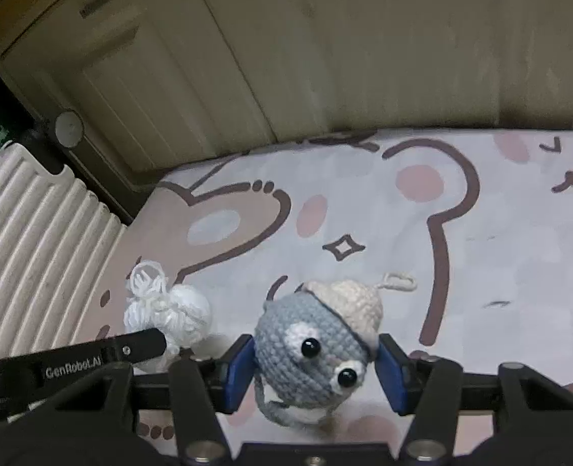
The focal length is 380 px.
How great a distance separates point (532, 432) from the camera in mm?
50

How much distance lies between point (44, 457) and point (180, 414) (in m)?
0.030

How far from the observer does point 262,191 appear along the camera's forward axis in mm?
399

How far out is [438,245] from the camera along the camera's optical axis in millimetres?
279

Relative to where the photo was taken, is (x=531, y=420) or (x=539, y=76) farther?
(x=539, y=76)

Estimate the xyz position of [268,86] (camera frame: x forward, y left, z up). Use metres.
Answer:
(0.383, 0.021, 0.156)

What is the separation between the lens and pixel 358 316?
4.82 inches

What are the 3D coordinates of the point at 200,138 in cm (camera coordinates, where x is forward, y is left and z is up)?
(46.7, 11.2, 12.2)

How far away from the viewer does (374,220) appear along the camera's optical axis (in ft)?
1.047

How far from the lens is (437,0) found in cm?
25.5

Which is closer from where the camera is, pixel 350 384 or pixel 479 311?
pixel 350 384

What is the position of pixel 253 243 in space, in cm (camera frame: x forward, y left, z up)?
(35.9, 3.1, -1.0)

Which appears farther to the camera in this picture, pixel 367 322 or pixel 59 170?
pixel 59 170

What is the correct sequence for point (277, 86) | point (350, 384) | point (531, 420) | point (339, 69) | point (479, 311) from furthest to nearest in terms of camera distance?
1. point (277, 86)
2. point (339, 69)
3. point (479, 311)
4. point (350, 384)
5. point (531, 420)

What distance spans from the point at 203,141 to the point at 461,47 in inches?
12.82

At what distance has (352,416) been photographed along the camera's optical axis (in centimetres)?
22.3

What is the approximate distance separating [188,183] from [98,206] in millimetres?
129

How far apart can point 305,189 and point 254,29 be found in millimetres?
170

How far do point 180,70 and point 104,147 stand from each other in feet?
0.713

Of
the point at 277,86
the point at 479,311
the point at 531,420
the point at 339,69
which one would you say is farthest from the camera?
the point at 277,86

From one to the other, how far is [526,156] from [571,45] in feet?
0.398

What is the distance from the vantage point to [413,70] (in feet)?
1.049

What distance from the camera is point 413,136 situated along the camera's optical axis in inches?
14.08
